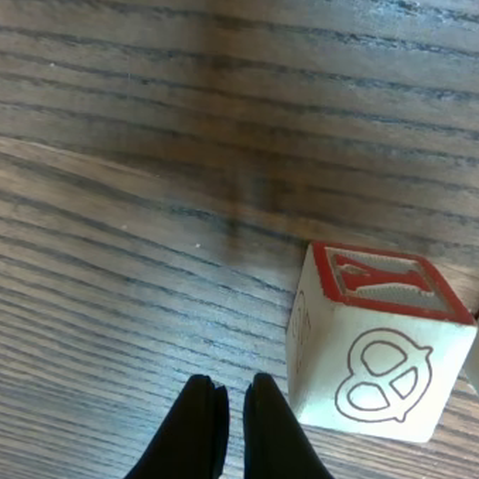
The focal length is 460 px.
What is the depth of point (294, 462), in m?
0.062
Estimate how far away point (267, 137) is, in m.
0.104
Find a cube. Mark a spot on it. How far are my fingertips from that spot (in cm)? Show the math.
Where the fingertips would meet: pixel (214, 400), depth ≈ 9.5 cm
Cube: pixel (382, 329), depth ≈ 8.6 cm
Forward = object depth - fingertip depth = 8.6 - 9.5 = -0.9 cm
Right of the fingertips ≈ 3.2 cm
Down from the fingertips ≈ -1.7 cm
Straight-line distance = sqrt(forward^2 + right^2 + down^2) = sqrt((-0.9)^2 + 3.2^2 + (-1.7)^2) = 3.7 cm
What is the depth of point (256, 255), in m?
0.116
